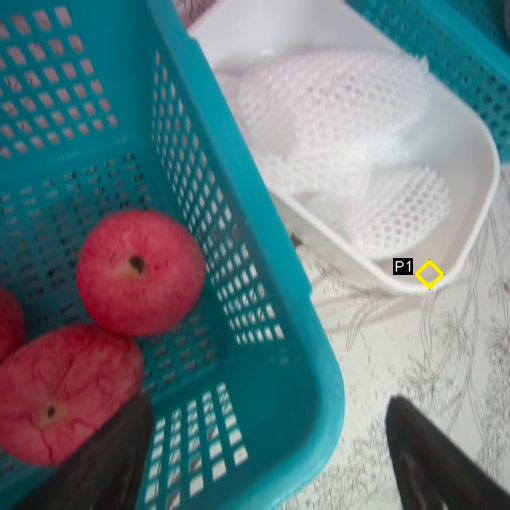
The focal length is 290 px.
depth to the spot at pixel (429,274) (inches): 7.9
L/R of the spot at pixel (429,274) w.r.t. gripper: right
